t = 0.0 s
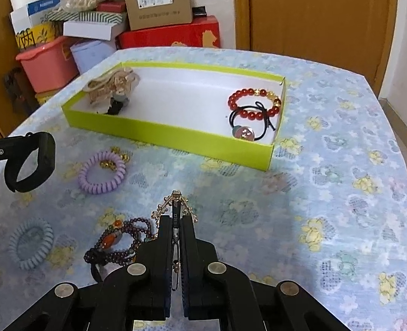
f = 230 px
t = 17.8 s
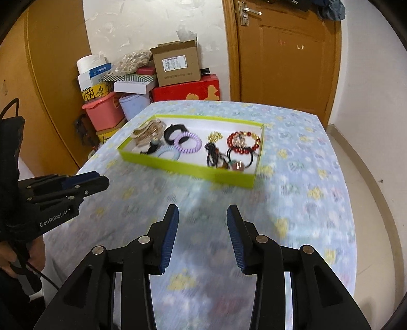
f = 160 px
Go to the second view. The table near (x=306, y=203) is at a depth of 7.9in.
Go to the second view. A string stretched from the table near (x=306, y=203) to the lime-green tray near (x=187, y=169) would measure 7.7in.
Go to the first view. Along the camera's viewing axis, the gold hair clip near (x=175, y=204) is 5.3in out.
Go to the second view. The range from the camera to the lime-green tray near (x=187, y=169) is 10.0in.
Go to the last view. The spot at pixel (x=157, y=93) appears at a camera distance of 32.7in.
